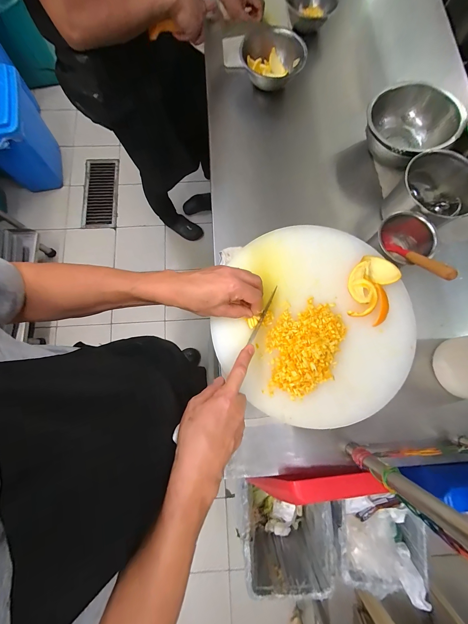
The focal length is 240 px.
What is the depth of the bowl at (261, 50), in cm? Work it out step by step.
Opposite edges: (239, 56), (307, 56)
Real size ≈ 18.6 cm
Apparent size = 307 - 239 = 68 px
Depth = focal length × real size / apparent size = 240 × 18.6 / 68 = 65.6 cm
